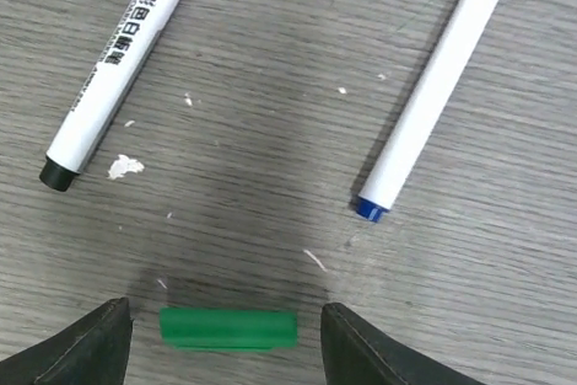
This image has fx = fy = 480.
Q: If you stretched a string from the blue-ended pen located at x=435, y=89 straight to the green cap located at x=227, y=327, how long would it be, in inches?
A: 3.5
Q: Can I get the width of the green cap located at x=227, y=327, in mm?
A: 13
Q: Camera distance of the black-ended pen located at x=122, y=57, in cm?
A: 12.8
